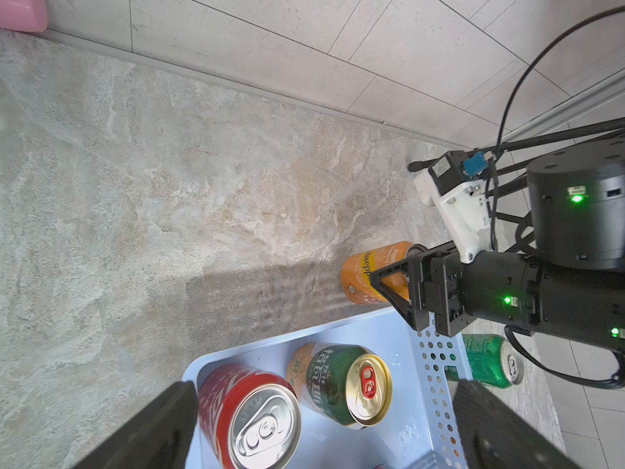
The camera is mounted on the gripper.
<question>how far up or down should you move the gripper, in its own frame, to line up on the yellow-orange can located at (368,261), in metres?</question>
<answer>0.099 metres down</answer>
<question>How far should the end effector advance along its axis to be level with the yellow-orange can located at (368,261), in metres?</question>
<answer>About 0.229 metres</answer>
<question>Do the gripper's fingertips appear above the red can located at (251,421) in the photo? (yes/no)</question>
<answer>Yes</answer>
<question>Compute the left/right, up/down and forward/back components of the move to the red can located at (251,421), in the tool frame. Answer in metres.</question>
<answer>0.051 metres left, 0.104 metres down and 0.052 metres forward</answer>
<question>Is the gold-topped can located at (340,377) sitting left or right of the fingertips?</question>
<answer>Right</answer>
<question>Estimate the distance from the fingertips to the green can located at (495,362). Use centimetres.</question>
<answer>About 35.9 centimetres</answer>
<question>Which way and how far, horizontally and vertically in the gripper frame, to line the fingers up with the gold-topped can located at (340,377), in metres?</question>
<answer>0.011 metres right and 0.122 metres down</answer>
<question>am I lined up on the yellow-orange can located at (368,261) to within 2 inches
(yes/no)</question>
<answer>No</answer>
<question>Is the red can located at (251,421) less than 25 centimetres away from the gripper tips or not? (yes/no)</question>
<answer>Yes</answer>
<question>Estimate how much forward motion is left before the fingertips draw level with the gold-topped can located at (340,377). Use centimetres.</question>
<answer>About 9.6 centimetres</answer>
